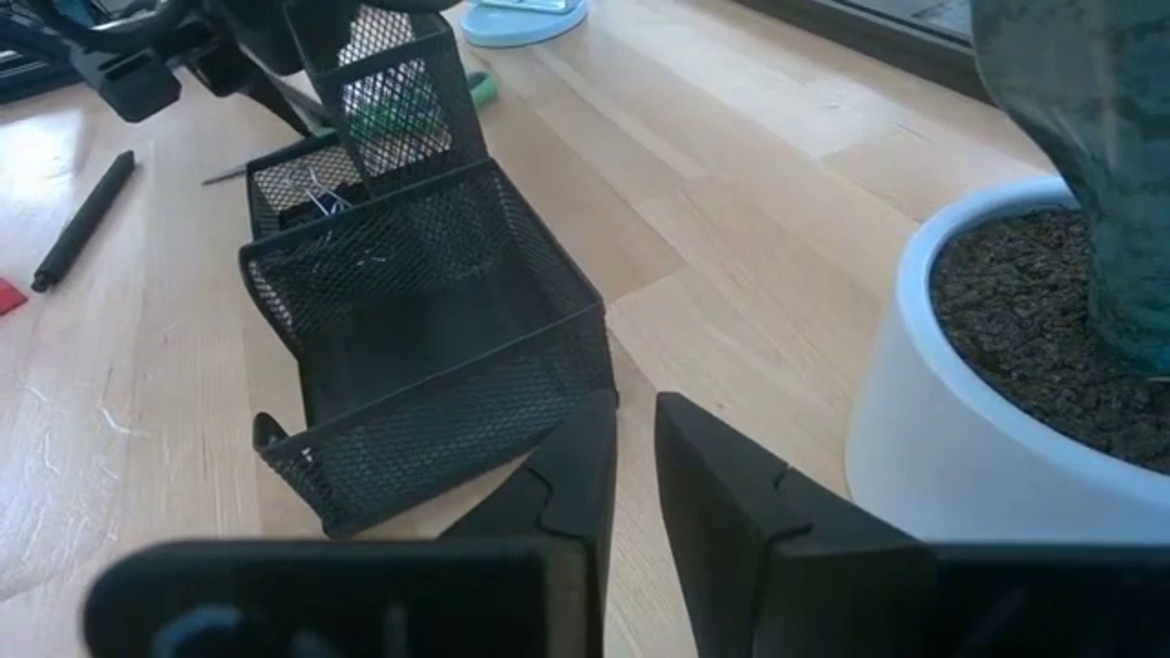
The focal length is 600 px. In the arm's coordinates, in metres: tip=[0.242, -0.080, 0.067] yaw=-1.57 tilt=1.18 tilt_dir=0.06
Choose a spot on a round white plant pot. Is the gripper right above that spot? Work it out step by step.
Round white plant pot: at (964, 472)
Going straight down, the gripper lands at: (665, 606)
Offset right in the image ~ 0.067 m
Offset up in the image ~ 0.003 m
Image right, in the arm's axes = (cos(yaw), sin(yaw)) = (cos(-1.57), sin(-1.57)) = (0.001, -1.000)
Image up, in the arm's axes = (-sin(yaw), cos(yaw)) = (1.000, 0.001)
Move = offset right * image right + offset up * image up = 0.067 * (0.001, -1.000) + 0.003 * (1.000, 0.001) = (0.003, -0.067) m
New position = tip + move = (0.242, -0.080) + (0.003, -0.067) = (0.245, -0.147) m
Length of the move = sqrt(0.003**2 + (-0.067)**2) = 0.067 m
Lined up (within 0.02 m)? 0.067 >= 0.02, so no
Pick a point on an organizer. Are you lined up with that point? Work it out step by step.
Organizer: at (428, 302)
Going straight down, the gripper lands at: (665, 606)
Offset right in the image ~ -0.091 m
Offset up in the image ~ 0.132 m
Image right, in the arm's axes = (cos(yaw), sin(yaw)) = (cos(-1.57), sin(-1.57)) = (0.001, -1.000)
Image up, in the arm's axes = (-sin(yaw), cos(yaw)) = (1.000, 0.001)
Move = offset right * image right + offset up * image up = -0.091 * (0.001, -1.000) + 0.132 * (1.000, 0.001) = (0.132, 0.091) m
New position = tip + move = (0.242, -0.080) + (0.132, 0.091) = (0.374, 0.011) m
Length of the move = sqrt(0.132**2 + 0.091**2) = 0.160 m
Lined up (within 0.02 m)? 0.160 >= 0.02, so no
